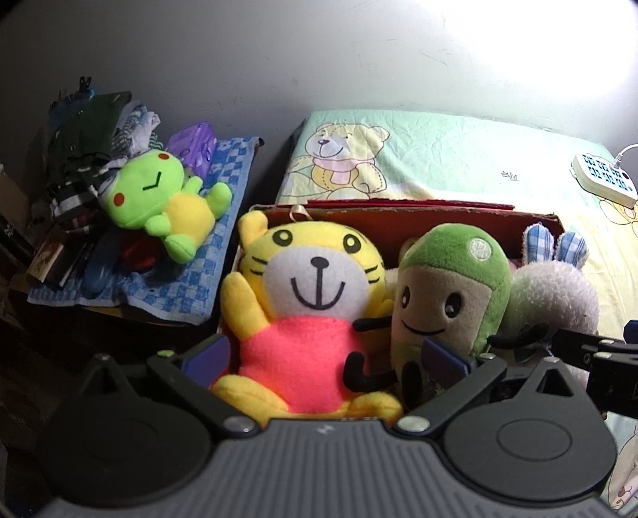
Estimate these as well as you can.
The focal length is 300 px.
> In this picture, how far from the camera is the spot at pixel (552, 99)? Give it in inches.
Around 17 inches.
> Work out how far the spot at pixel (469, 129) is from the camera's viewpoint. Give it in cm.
It's 51 centimetres away.
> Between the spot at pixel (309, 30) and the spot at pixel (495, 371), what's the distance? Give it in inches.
Just about 24 inches.
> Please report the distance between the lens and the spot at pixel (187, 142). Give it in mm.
About 485 millimetres from the camera.
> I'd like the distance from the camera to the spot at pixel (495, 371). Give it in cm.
That's 8 centimetres.
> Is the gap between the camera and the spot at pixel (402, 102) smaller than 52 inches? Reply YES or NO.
YES
